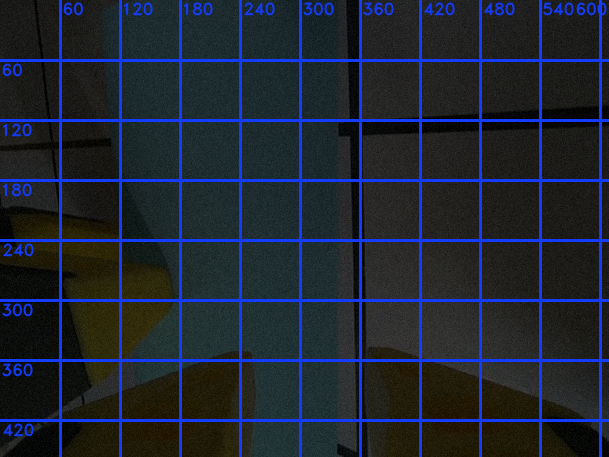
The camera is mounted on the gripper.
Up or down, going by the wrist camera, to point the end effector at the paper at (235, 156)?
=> Up, as the camera sees it.
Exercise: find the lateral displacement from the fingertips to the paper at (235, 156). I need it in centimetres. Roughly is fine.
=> Roughly 2 cm left.
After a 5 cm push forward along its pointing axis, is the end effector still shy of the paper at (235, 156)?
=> yes
